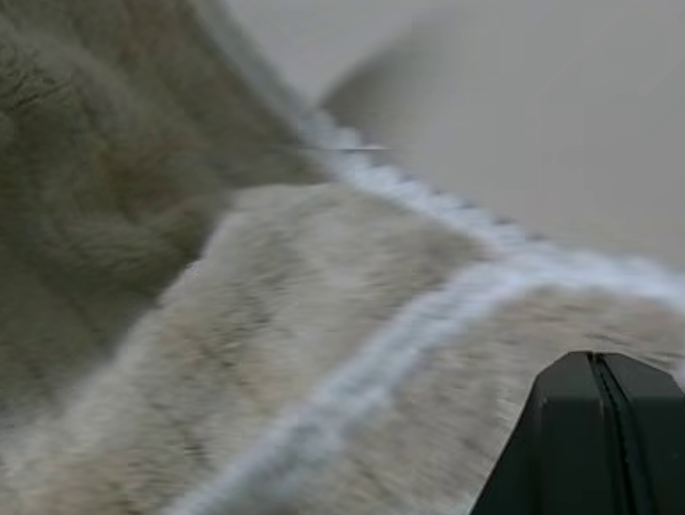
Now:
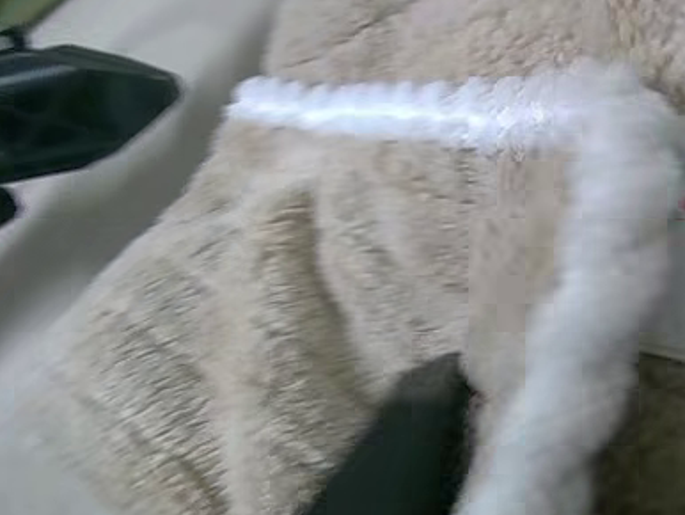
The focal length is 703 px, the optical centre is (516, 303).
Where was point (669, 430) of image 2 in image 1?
moved
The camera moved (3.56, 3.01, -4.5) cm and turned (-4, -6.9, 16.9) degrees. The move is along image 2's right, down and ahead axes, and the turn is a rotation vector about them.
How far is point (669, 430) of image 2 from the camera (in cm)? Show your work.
In image 1: it moved, so can't triangulate
Depth by eye ≈ 6.6 cm
